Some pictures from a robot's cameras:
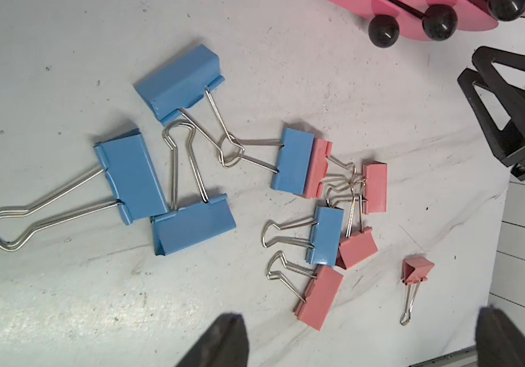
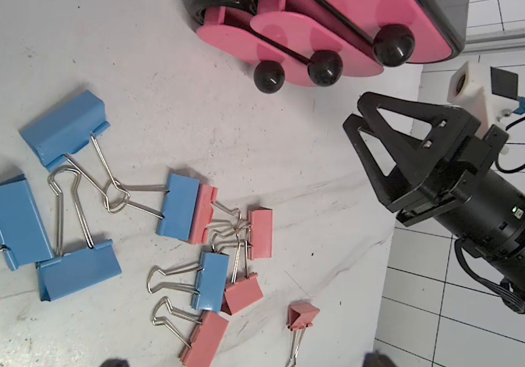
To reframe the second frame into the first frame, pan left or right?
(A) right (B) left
B
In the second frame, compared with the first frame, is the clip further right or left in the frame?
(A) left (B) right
A
